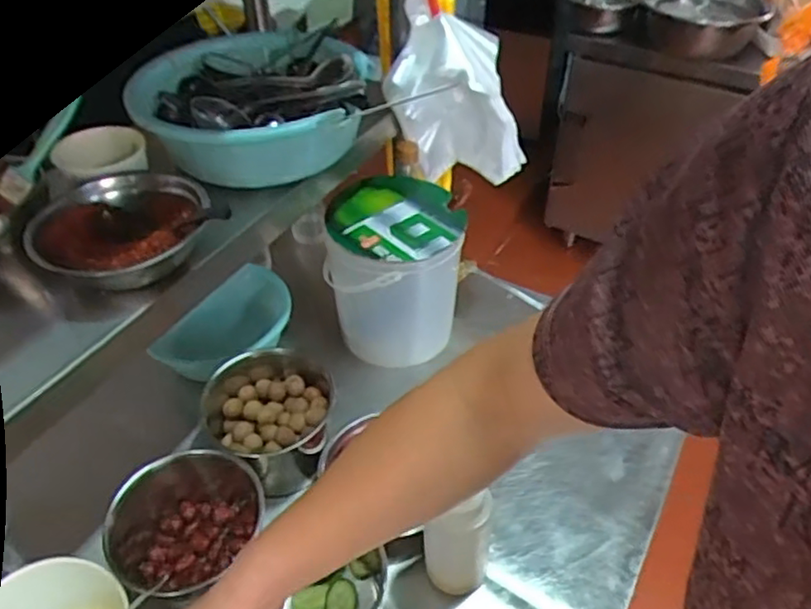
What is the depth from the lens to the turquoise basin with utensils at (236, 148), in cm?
75.0
